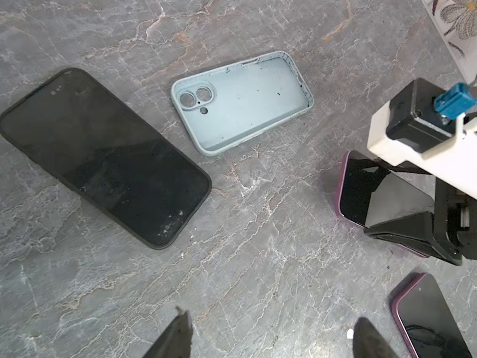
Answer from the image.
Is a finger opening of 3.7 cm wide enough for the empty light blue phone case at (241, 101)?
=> No.
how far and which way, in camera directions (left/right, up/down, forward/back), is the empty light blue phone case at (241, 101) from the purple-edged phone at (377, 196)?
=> 13.8 cm left, 9.2 cm up, 1.6 cm forward.
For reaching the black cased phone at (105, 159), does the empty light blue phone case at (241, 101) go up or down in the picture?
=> Down.
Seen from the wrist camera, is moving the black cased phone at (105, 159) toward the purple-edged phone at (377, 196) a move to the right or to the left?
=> Right.
